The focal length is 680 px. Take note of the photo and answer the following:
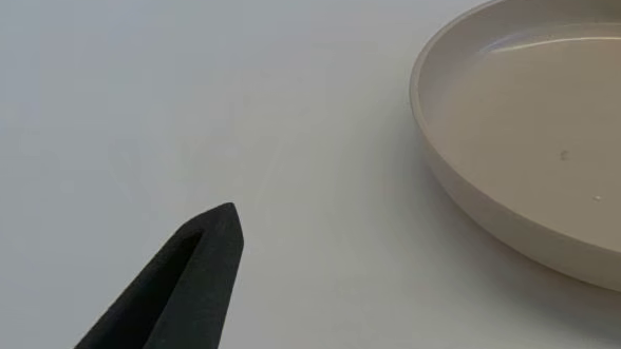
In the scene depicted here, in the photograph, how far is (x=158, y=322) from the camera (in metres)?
0.091

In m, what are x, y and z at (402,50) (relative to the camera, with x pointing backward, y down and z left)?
(-0.376, -0.067, -0.051)

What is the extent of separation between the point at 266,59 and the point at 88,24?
118 mm

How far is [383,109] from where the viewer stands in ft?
1.085

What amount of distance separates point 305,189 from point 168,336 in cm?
19.8

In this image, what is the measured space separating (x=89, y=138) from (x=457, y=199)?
17.7 cm

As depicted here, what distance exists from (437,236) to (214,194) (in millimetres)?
94

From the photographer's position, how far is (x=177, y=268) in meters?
0.104

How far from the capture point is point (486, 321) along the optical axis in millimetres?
217

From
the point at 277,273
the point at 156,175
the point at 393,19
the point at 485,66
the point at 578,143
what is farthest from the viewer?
the point at 393,19

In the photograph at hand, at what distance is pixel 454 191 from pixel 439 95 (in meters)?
0.077

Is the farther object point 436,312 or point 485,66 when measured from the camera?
point 485,66

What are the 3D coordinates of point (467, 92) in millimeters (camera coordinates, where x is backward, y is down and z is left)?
(-318, -39, -74)

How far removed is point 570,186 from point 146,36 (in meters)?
0.259

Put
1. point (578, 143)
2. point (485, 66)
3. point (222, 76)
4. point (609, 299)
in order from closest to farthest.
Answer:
point (609, 299) → point (578, 143) → point (485, 66) → point (222, 76)

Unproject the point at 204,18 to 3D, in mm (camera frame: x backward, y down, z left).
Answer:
(-429, -89, 58)

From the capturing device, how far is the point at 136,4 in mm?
454

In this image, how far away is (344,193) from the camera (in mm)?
283

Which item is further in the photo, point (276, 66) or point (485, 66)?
point (276, 66)

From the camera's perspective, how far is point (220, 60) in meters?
0.386

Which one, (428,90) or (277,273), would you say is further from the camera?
(428,90)

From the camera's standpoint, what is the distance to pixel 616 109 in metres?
0.298

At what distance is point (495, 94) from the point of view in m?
0.317
